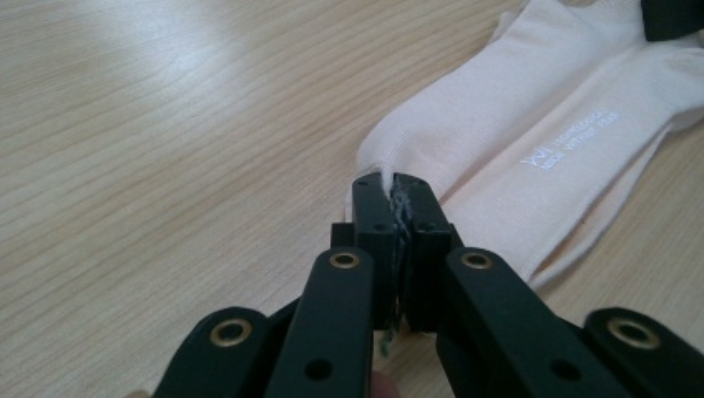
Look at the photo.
Query: When you look at this picture and think about how far things are from the camera, which would you say is nearer, point <502, 17> or point <70, 47>? Reply in plain English.
Result: The closer one is point <70, 47>.
Query: Is it point <625, 330> or point <467, 48> that's closer to the camera? Reply in plain English.
Result: Point <625, 330>, I think.
Query: Hey, which is nearer the camera, point <525, 120> or point <63, 47>? Reply in plain English.
Result: That's point <525, 120>.
Query: At what distance from the camera does point <258, 291> appear? Reply in plain English.
Result: Looks like 10.7 cm.
Query: Determine the distance from point <502, 17> to point <63, 47>. Reply in plain English.
Result: The distance is about 20.8 cm.
